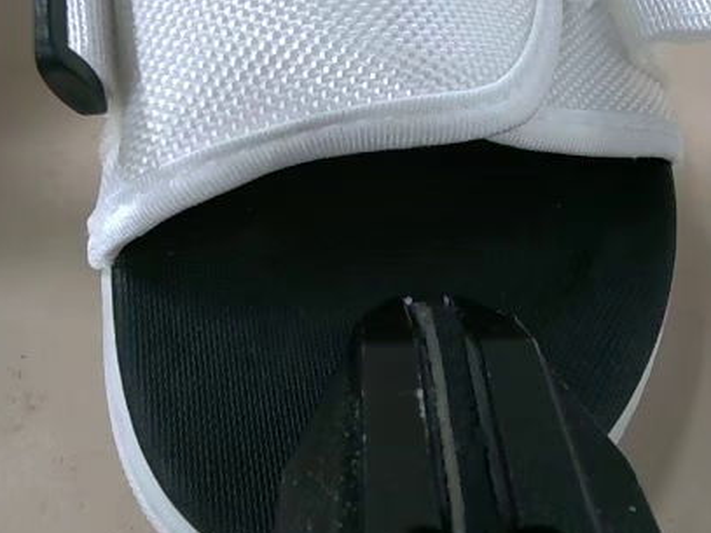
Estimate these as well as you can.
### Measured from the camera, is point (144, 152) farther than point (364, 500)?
yes

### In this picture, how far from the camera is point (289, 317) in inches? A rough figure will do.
4

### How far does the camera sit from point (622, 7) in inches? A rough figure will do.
5

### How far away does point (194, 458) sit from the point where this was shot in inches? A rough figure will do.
4

